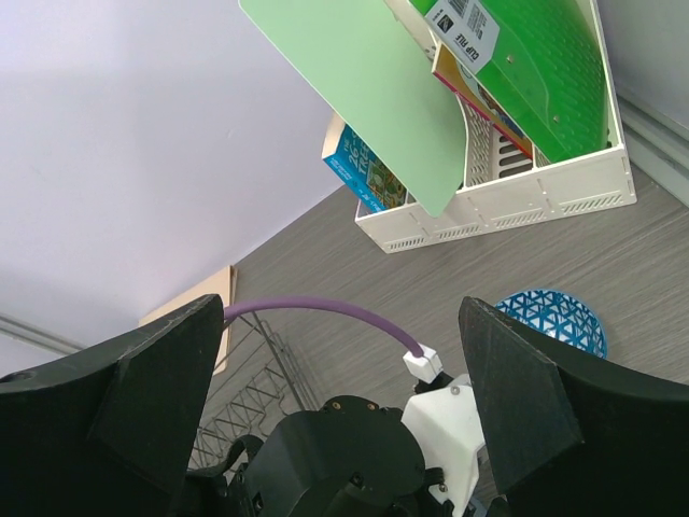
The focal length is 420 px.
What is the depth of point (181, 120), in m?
0.682
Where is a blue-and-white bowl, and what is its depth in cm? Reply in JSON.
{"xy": [551, 319], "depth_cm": 42.1}
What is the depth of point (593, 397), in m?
0.067
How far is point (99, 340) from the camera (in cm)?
101.9
